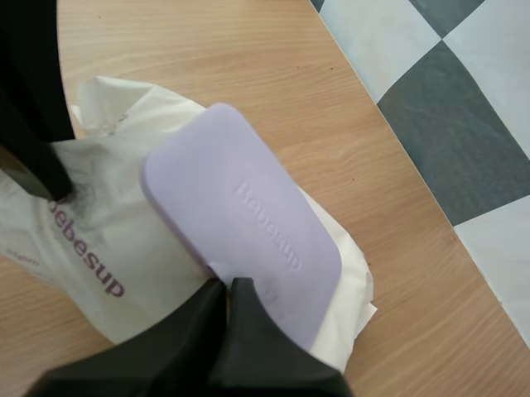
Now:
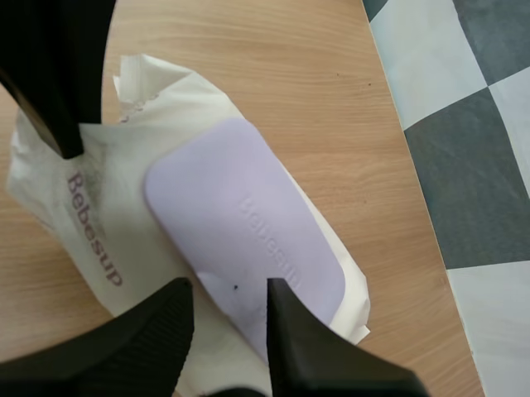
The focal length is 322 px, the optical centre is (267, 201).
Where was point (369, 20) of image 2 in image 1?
[318, 10]
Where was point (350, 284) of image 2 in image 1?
[341, 253]
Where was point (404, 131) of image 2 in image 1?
[377, 104]
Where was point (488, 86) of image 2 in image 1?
[442, 39]
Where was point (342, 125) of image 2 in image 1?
[313, 112]
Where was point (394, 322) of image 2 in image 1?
[411, 290]
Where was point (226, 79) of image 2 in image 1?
[190, 97]
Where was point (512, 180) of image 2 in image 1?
[490, 122]
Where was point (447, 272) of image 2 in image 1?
[454, 229]
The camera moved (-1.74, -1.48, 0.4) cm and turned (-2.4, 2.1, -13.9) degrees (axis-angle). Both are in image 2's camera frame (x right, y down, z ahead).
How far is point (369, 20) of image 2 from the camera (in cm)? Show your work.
Same point in image 1: (318, 10)
Lens distortion: small
Corrected for the turn = (318, 10) rotated by (2.4, -2.1, 13.9) degrees = (354, 10)
Parallax in x = 354 - 369 = -15 px
Pixels from centre = 354 - 267 = 87 px
Depth = (focal length * move right - pixels from centre * move ahead) / parallax = (322 * (-1.74) - 87 * 0.4) / (-15) = (-560.28 - 34.8) / (-15) = -595.08 / (-15) = 39.7 cm
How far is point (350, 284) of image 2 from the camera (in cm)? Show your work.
Same point in image 1: (341, 253)
Lens distortion: small
Corrected for the turn = (341, 253) rotated by (2.4, -2.1, 13.9) degrees = (316, 254)
Parallax in x = 316 - 350 = -34 px
Pixels from centre = 316 - 267 = 49 px
Depth = (focal length * move right - pixels from centre * move ahead) / parallax = (322 * (-1.74) - 49 * 0.4) / (-34) = (-560.28 - 19.6) / (-34) = -579.88 / (-34) = 17.1 cm
